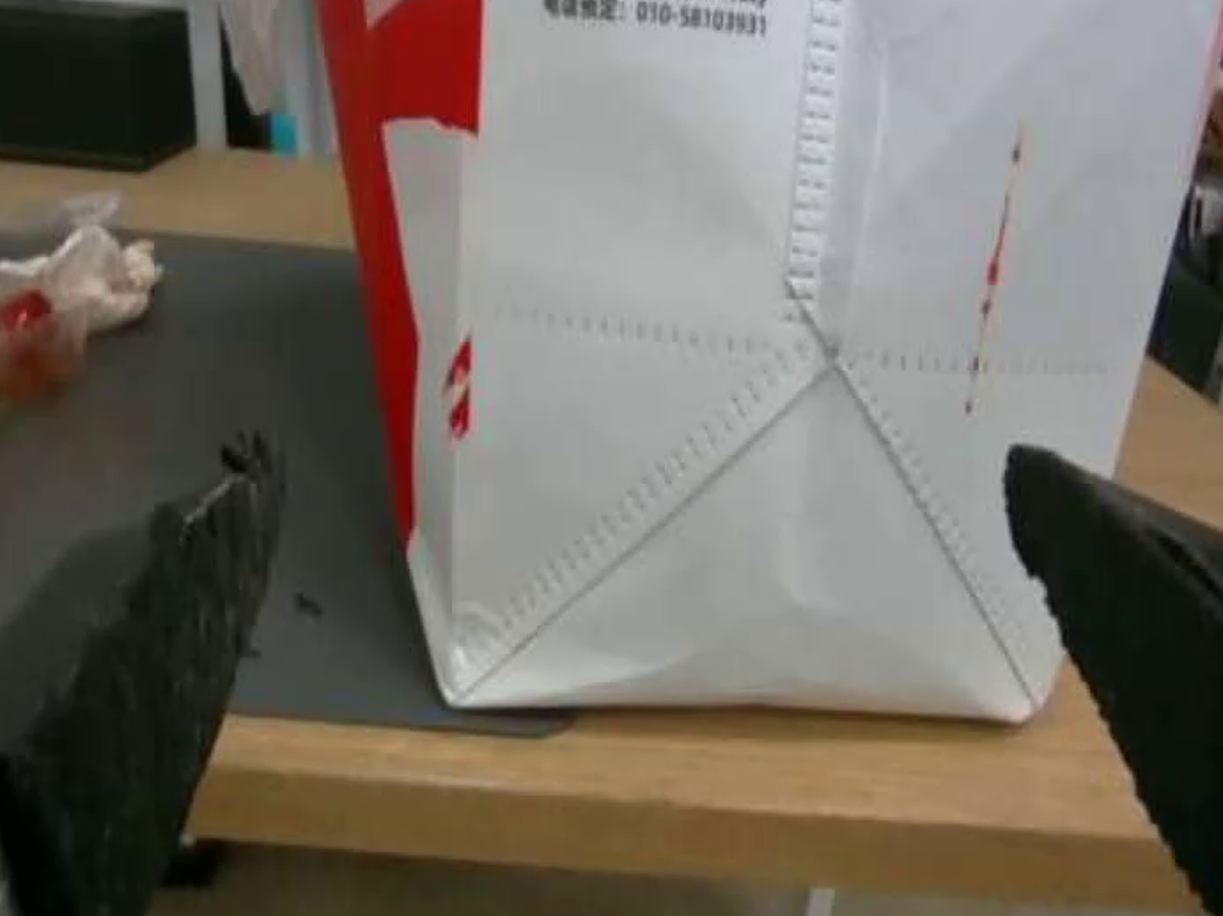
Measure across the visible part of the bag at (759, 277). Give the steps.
Real span ~ 23.9 cm
Opposite edges: (362, 277), (1163, 277)
Span in the image = 1163 - 362 = 801 px
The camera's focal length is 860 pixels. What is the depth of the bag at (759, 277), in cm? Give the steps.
Distance = focal length * real span / span in the image = 860 * 23.9 / 801 = 25.7 cm
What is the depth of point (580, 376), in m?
0.245
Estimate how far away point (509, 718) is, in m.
0.272
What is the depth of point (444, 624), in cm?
27.3
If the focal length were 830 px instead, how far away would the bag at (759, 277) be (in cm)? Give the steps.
Distance = focal length * real span / span in the image = 830 * 23.9 / 801 = 24.8 cm
